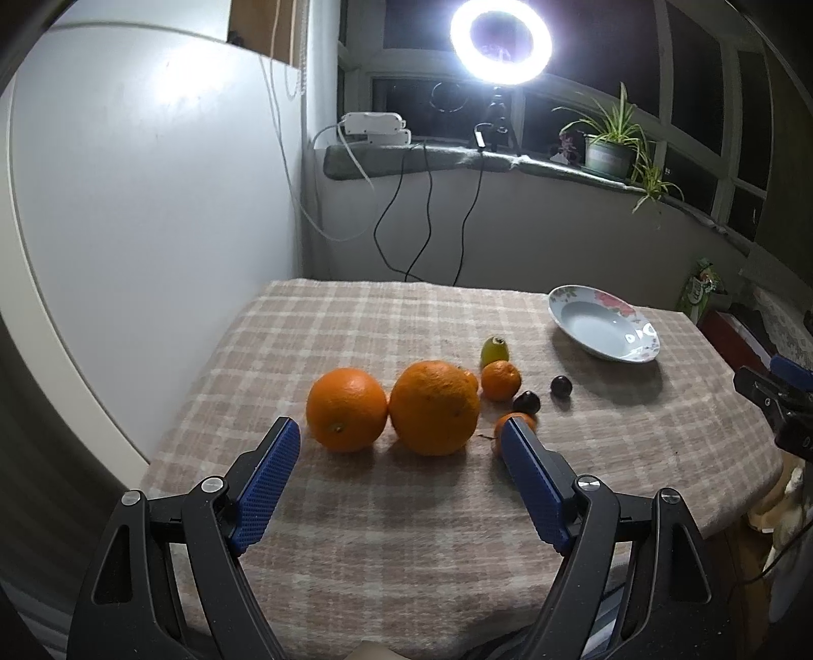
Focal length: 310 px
Suppose the robot wants the white plate at <597, 319> to leave its view as fast as possible. Should it rotate the camera right or left?
Answer:
left
With columns numbered from the left edge, is the column shift that would bring the white plate at <597, 319> to the centre negative or positive?
Answer:
negative
If the big orange at <433, 399> and the green fruit at <495, 349> were towed in a line straight toward the camera, would the big orange at <433, 399> be in front?
Answer:
yes
